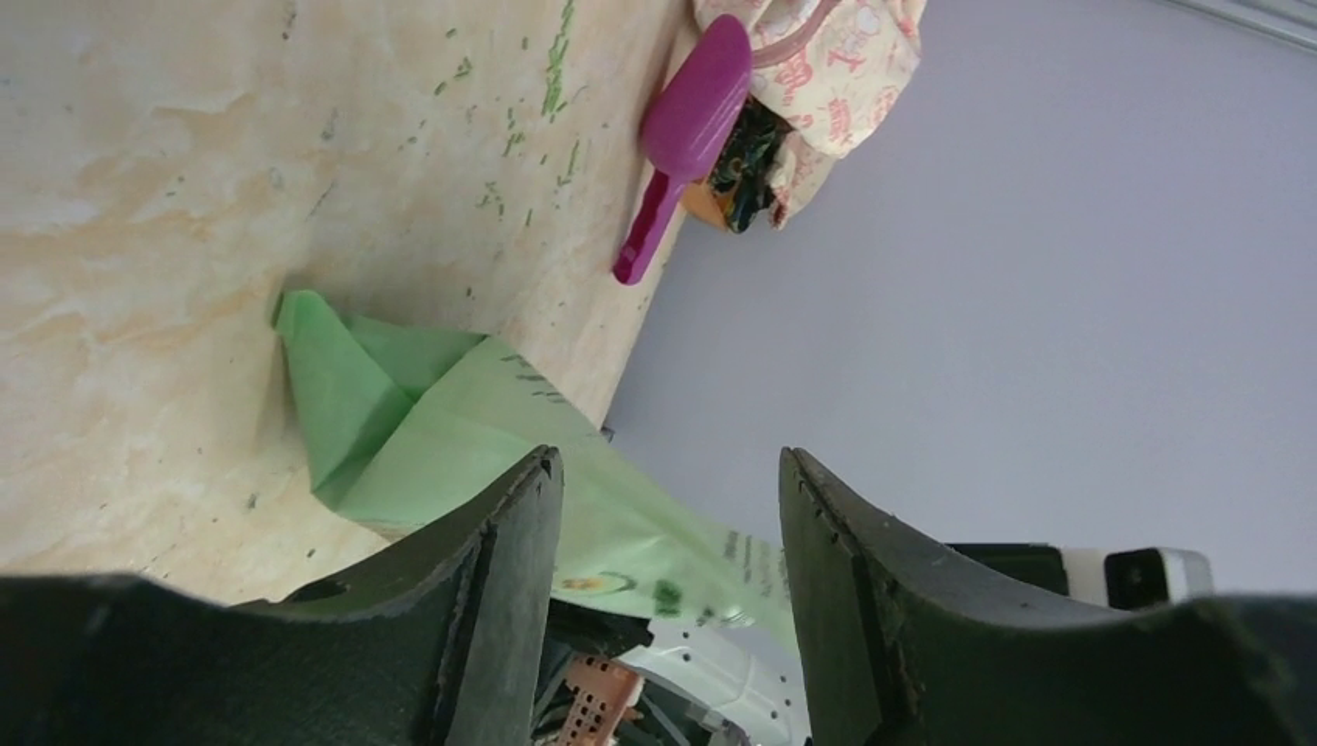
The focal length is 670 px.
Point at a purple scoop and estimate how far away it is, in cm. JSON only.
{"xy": [701, 100], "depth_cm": 46.5}
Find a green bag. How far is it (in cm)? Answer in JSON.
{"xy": [427, 407], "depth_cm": 23.2}
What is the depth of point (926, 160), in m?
0.800
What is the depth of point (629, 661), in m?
0.604
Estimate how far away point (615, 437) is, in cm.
95.3
